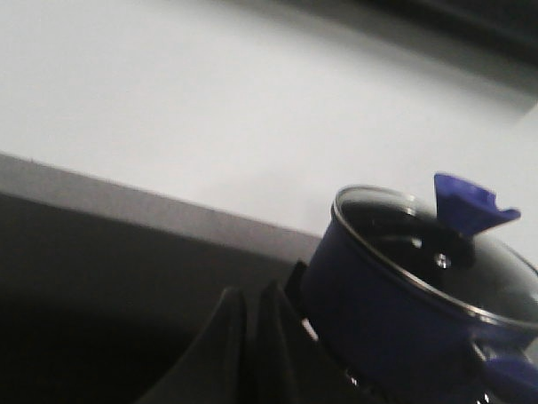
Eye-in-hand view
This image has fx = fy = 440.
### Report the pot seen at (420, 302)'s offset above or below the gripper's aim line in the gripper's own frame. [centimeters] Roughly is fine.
Down: 7 centimeters

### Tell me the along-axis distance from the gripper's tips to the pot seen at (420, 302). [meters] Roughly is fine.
Approx. 0.11 meters

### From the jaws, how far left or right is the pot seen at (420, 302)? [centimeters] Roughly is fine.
Right: 9 centimeters

